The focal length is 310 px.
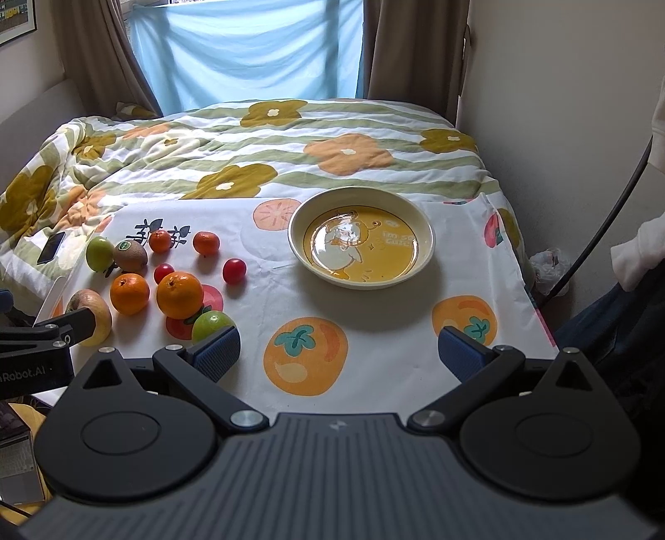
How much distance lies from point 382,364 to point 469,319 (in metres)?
0.130

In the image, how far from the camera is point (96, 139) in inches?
40.96

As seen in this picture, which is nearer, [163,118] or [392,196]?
[392,196]

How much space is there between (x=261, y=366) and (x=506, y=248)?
352 mm

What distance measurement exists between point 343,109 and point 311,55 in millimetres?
500

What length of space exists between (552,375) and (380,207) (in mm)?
432

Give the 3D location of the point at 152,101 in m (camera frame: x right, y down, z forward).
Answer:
(-1.073, -0.919, 1.398)

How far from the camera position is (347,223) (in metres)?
0.465

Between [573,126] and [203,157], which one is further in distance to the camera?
[203,157]

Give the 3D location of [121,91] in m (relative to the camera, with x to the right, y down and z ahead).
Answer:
(-1.257, -0.983, 1.289)

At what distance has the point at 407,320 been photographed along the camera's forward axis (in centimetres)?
36.1

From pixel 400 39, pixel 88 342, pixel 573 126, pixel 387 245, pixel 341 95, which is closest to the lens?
pixel 88 342

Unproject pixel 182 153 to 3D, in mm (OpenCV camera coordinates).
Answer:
(-575, -393, 1005)

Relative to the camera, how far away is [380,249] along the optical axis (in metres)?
0.429

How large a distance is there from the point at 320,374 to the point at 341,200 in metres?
0.276

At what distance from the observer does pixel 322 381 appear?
12.09 inches

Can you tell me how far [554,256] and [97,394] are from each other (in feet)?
3.392

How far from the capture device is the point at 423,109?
53.23 inches

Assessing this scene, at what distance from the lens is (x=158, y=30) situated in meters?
1.129

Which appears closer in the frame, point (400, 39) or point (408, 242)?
point (408, 242)

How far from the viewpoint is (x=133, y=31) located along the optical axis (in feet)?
3.524

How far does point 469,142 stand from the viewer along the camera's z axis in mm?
1050

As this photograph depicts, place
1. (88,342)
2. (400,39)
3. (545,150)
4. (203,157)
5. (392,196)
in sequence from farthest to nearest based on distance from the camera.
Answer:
(400,39)
(203,157)
(545,150)
(392,196)
(88,342)
